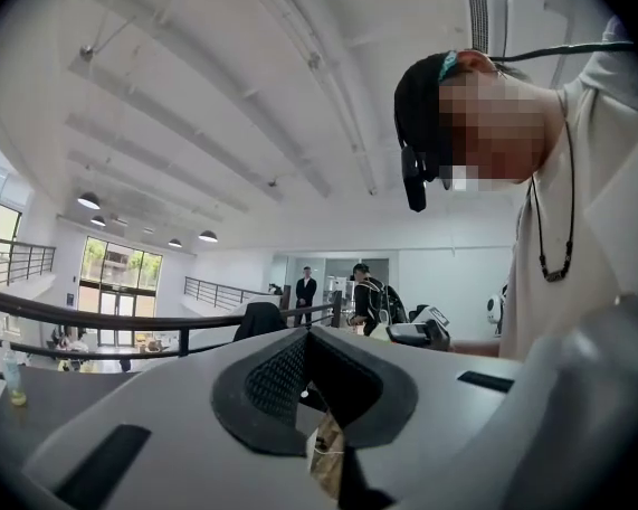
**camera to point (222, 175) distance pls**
3.29m

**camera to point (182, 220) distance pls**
4.97m

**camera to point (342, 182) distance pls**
3.37m

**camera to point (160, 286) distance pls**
5.06m

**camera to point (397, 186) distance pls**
3.07m

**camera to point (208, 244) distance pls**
6.17m

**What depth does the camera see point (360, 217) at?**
3.52m

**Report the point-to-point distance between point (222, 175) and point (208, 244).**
4.00m

